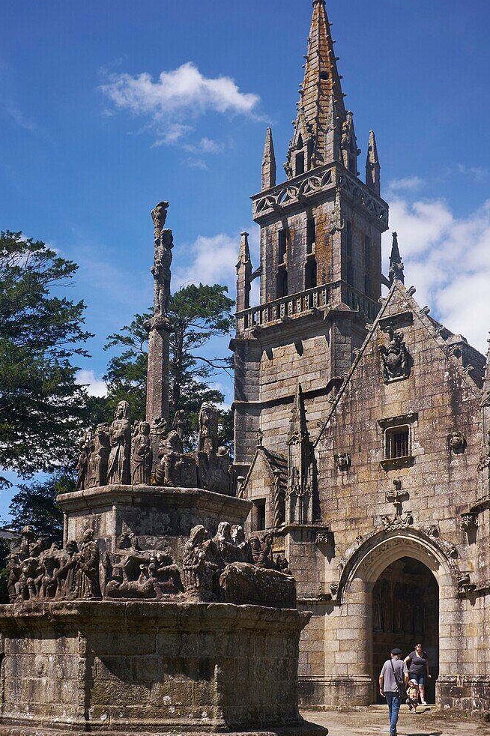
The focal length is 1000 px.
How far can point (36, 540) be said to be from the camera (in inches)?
600

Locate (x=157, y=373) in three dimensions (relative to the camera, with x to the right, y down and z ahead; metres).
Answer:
(-1.23, 0.08, 14.08)

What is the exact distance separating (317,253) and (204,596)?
2257 centimetres

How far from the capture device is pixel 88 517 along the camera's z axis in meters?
13.1

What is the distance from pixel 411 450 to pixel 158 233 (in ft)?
37.7

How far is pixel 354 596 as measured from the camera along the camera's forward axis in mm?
24871

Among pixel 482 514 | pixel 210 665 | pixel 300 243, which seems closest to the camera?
pixel 210 665

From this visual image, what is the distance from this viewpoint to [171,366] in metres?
43.7

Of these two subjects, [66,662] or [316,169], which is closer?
[66,662]

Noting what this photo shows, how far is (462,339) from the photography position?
25251mm

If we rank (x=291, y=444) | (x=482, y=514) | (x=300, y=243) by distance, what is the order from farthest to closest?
(x=300, y=243)
(x=291, y=444)
(x=482, y=514)

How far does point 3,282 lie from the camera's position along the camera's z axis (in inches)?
1489

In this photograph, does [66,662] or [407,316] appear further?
[407,316]

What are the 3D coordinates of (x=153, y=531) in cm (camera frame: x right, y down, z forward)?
(-118, 210, 1281)

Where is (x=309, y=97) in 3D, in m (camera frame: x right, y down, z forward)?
(2.41, -10.05, 37.00)

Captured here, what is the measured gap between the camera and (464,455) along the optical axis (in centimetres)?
2349

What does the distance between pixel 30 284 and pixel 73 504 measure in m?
26.1

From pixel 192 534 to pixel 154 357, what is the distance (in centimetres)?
305

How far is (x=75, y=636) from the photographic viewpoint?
37.4ft

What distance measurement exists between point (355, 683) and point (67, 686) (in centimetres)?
1437

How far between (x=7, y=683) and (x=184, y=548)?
9.57 feet

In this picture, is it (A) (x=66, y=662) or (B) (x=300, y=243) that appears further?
(B) (x=300, y=243)

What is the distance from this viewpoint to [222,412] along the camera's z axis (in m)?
43.0
